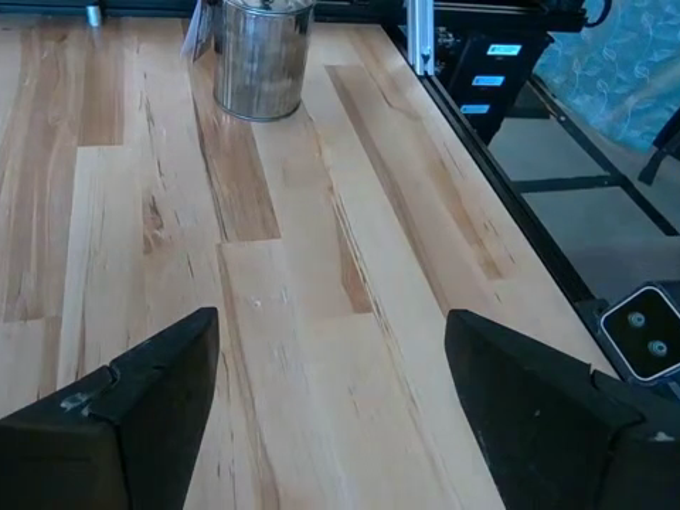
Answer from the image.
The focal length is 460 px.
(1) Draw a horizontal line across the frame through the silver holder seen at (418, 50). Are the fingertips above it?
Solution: No
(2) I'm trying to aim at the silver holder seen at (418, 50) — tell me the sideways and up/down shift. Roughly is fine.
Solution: Right: 12 centimetres / up: 10 centimetres
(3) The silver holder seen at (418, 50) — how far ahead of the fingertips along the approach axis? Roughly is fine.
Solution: About 42 centimetres
